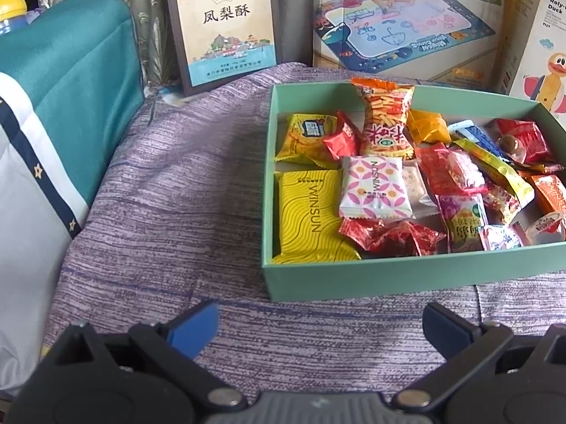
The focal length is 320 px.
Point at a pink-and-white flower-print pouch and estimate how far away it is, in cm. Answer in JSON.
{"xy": [376, 189], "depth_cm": 27.3}
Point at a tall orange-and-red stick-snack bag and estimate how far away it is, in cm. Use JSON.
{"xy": [385, 122], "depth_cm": 30.6}
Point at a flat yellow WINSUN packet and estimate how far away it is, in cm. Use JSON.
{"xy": [311, 217], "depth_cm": 26.7}
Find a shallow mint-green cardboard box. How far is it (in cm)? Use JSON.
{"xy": [445, 271], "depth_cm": 22.5}
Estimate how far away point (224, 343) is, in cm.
22.5
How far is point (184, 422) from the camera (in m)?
0.05
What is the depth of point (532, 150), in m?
0.34
